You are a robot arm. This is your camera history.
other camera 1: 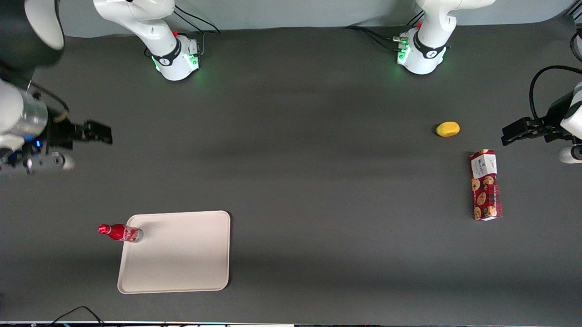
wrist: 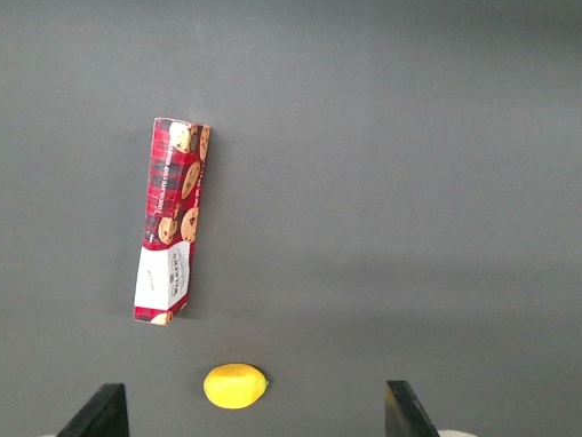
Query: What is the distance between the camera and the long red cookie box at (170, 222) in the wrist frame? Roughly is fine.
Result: The camera sees the long red cookie box at (170, 222) in the wrist frame at a depth of 49 cm.
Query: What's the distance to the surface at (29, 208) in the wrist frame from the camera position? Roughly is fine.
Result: Measured from the camera, the surface at (29, 208) in the wrist frame is 55 cm away.
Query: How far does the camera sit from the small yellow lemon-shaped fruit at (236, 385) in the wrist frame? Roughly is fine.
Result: Looking through the camera, the small yellow lemon-shaped fruit at (236, 385) in the wrist frame is about 56 cm away.
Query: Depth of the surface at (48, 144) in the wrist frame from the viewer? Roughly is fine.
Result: The camera sees the surface at (48, 144) in the wrist frame at a depth of 54 cm.
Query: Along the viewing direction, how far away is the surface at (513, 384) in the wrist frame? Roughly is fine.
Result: The estimated depth of the surface at (513, 384) in the wrist frame from the camera is 61 cm.
